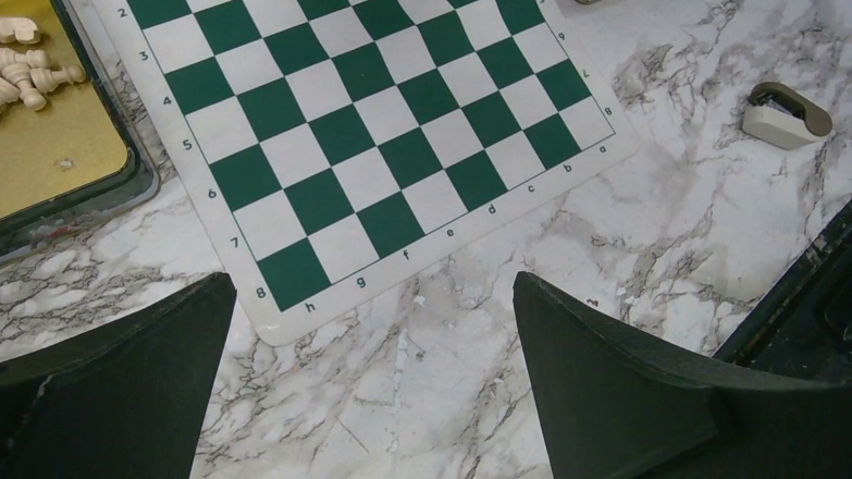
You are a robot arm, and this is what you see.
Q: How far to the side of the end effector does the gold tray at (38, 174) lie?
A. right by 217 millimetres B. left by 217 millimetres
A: B
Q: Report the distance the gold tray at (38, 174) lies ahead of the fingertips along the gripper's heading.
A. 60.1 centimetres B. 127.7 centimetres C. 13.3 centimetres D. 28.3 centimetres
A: C
